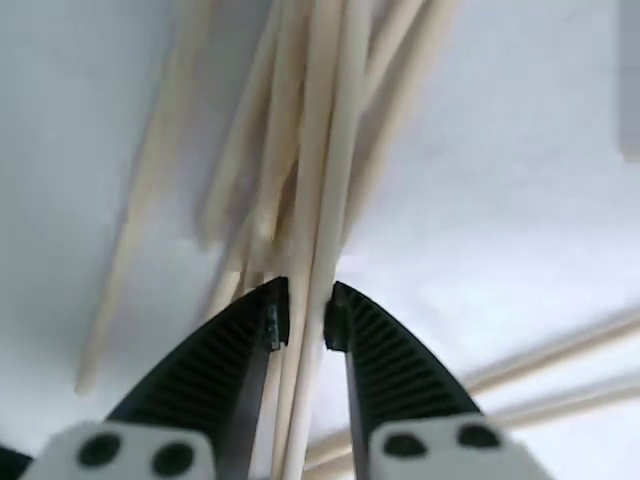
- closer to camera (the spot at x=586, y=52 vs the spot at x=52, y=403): The spot at x=586, y=52.
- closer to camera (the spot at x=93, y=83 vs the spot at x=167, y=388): The spot at x=167, y=388.
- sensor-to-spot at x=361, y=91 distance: 11.2 centimetres.
